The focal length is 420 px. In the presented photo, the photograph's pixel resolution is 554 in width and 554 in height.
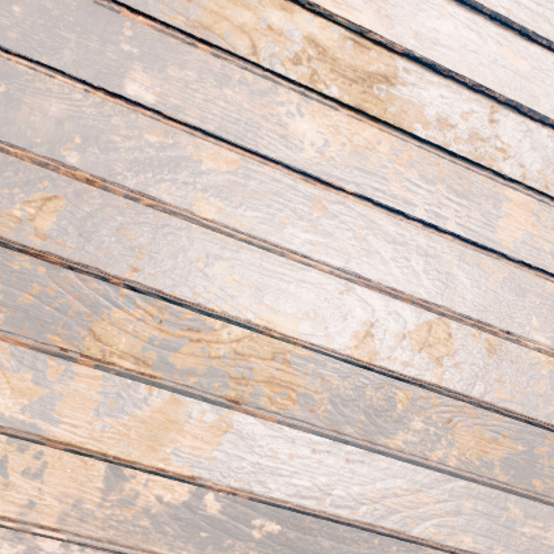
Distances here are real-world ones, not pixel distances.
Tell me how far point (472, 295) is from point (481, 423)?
378 mm

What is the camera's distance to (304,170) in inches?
45.0

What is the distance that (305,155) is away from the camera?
3.78 ft

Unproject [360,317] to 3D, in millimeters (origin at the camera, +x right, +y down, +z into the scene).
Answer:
(236, 116, 1132)

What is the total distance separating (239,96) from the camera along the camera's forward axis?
1163 mm

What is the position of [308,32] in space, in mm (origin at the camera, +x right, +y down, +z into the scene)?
(95, -651, 1188)

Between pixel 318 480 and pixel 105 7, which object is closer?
pixel 318 480

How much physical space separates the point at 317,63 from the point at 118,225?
68 centimetres

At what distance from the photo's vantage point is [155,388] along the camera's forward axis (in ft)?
3.62

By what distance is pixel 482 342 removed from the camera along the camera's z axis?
1.15 metres

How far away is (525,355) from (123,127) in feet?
4.16

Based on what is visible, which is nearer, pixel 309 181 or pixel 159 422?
pixel 159 422

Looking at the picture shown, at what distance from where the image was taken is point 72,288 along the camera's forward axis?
3.64ft

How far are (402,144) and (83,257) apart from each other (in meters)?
0.89

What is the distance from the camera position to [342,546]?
1.08m

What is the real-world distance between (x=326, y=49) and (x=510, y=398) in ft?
3.64

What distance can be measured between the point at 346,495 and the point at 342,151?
0.94m

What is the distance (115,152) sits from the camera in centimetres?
113

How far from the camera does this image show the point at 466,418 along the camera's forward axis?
1.13m

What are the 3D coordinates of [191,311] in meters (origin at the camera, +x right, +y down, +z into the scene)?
(-0.21, 0.10, 1.12)
